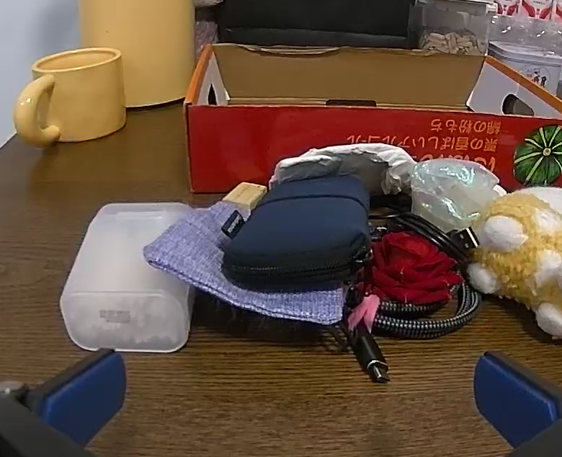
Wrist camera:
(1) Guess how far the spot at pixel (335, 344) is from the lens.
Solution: About 10.7 in.
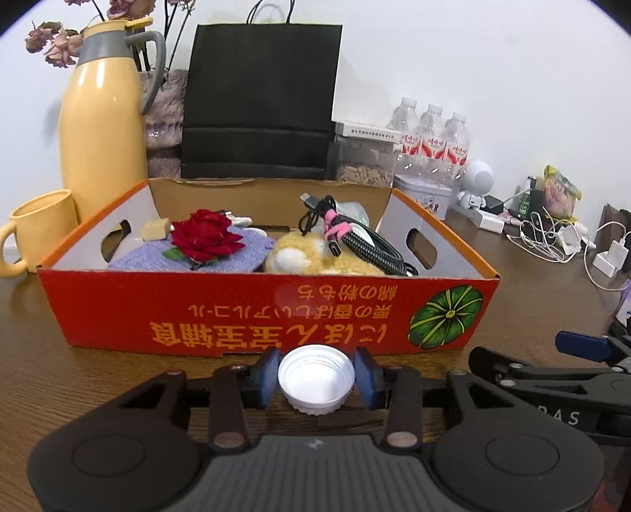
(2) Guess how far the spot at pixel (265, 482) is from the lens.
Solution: About 1.7 in.
